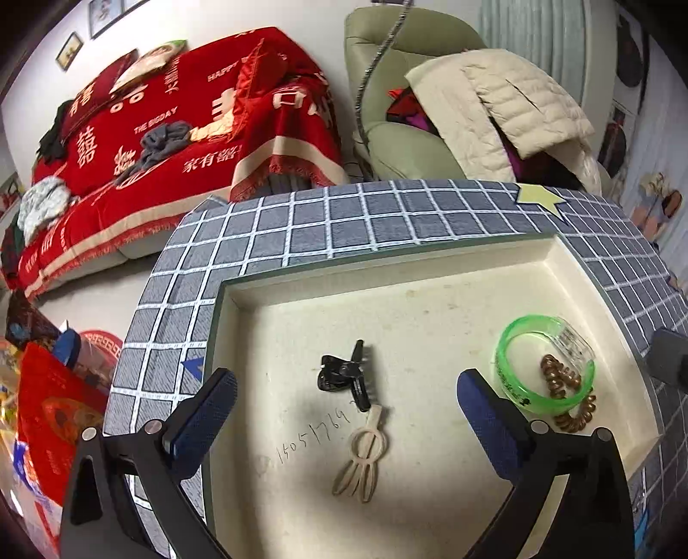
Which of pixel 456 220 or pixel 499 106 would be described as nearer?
pixel 456 220

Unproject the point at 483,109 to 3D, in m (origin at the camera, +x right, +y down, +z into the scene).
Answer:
(0.311, -0.421, 0.434)

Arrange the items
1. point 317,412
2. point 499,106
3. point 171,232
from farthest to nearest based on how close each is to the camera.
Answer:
point 171,232 > point 499,106 > point 317,412

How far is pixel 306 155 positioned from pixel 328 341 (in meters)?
0.68

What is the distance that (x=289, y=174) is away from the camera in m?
0.75

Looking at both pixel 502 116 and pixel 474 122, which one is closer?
pixel 502 116

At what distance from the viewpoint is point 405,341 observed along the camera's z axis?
169mm

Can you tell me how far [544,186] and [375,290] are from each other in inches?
13.60

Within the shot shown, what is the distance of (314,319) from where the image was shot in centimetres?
18.5

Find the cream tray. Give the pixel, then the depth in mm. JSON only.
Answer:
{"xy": [430, 310], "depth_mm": 182}

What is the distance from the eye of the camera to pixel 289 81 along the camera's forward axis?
838mm

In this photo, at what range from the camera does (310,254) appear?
0.23 m

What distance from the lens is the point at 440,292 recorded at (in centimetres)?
19.1

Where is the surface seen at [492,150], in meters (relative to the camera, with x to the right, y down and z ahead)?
(0.308, -0.305, 0.441)

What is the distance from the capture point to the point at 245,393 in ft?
0.50

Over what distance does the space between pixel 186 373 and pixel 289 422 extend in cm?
8.9

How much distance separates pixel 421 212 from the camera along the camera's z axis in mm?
262

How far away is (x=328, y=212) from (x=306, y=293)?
0.386 feet
